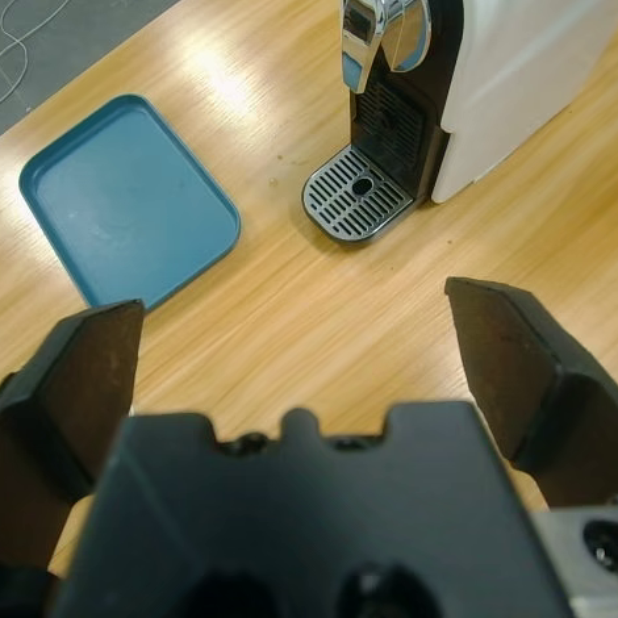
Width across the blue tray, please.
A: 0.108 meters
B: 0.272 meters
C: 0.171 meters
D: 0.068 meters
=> C
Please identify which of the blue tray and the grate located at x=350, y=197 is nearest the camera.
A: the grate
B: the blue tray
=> A
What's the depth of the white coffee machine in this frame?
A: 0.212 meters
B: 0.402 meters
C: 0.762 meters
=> A
